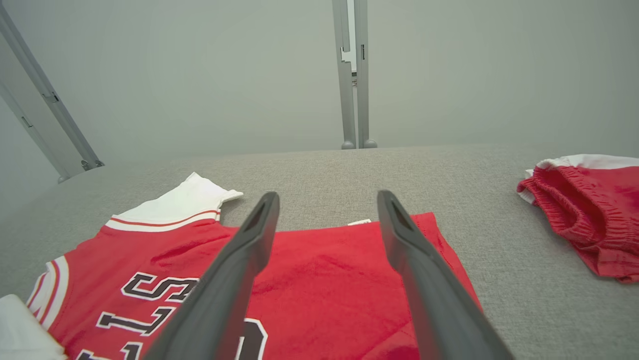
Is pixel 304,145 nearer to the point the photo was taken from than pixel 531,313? Nope.
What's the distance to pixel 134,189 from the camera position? About 41.5 cm.
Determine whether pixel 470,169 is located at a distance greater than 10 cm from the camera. Yep.
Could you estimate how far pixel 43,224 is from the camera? About 36.7 cm.
